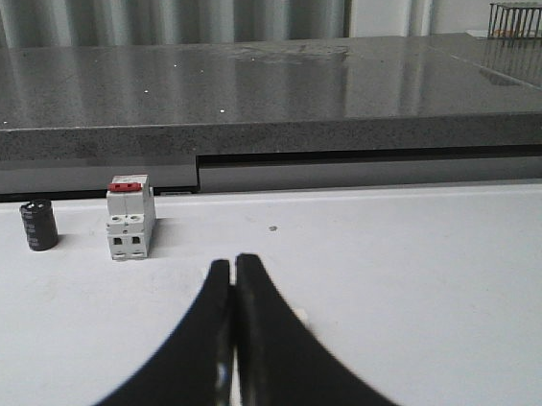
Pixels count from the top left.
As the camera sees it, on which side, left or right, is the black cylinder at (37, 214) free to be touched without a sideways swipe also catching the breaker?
Left
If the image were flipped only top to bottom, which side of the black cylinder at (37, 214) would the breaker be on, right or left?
Right
